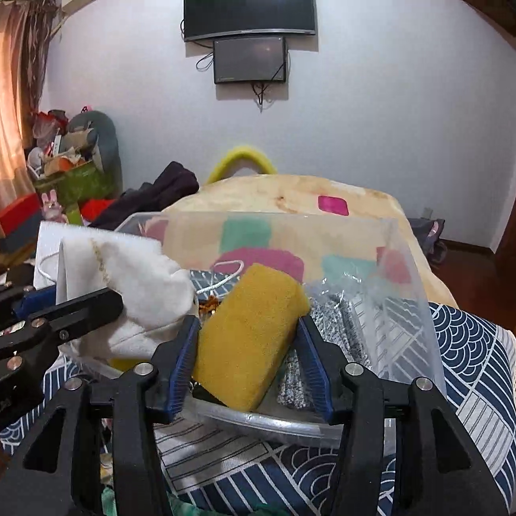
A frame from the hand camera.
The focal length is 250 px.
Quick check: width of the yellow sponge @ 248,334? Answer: 3.9 cm
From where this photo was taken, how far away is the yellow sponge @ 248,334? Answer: 10.4 cm
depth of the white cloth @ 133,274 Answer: 12.0 cm
